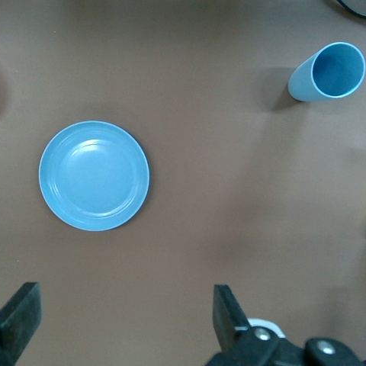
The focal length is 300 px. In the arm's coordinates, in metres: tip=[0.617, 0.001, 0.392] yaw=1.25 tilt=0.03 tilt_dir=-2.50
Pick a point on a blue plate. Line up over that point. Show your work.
Blue plate: at (95, 175)
Where the gripper would land: (146, 195)
Error right in the picture ≈ -0.096 m
Error up in the picture ≈ 0.039 m
Picture right, in the arm's axes = (cos(yaw), sin(yaw)) = (cos(1.25), sin(1.25)) = (0.315, 0.949)
Picture up, in the arm's axes = (-sin(yaw), cos(yaw)) = (-0.949, 0.315)
Move = error right × picture right + error up × picture up = -0.096 × (0.315, 0.949) + 0.039 × (-0.949, 0.315) = (-0.067, -0.079) m
Goal = tip + move = (0.617, 0.001) + (-0.067, -0.079) = (0.550, -0.078) m
Length of the move = √((-0.067)² + (-0.079)²) = 0.104 m
Lined up already (within 0.02 m)? 0.104 ≥ 0.02, so no
